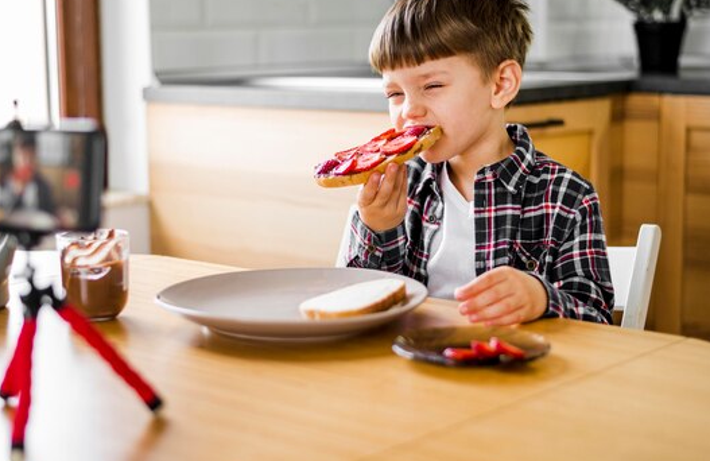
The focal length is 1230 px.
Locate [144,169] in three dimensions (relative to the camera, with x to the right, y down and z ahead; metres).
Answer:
(-0.51, -0.15, 2.98)

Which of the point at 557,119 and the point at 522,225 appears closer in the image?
the point at 522,225

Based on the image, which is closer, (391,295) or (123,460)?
(123,460)

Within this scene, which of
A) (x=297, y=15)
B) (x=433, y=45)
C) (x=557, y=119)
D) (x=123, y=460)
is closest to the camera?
(x=123, y=460)

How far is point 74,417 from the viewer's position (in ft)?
3.41

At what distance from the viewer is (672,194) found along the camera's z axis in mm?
2967

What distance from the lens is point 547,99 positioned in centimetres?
266

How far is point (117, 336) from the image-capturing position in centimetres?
131

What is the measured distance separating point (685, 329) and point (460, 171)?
142 cm

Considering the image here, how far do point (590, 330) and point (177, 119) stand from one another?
177 centimetres

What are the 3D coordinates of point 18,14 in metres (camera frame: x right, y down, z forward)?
(-0.78, -0.50, 2.83)

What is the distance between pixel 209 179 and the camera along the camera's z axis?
2.85 meters

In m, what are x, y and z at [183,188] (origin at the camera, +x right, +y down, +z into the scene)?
(-0.41, -0.10, 2.91)

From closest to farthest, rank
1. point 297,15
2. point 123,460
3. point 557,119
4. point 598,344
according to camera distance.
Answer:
1. point 123,460
2. point 598,344
3. point 557,119
4. point 297,15

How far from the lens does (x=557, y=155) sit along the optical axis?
274 cm

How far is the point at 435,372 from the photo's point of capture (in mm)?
1138

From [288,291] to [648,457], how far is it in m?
0.60

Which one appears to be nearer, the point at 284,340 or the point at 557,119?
the point at 284,340

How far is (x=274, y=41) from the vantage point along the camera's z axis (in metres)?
3.17

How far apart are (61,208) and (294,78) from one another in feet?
6.94

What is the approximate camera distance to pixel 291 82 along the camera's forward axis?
2954 mm

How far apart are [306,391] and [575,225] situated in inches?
26.4

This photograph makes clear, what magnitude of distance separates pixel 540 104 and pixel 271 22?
0.84 meters
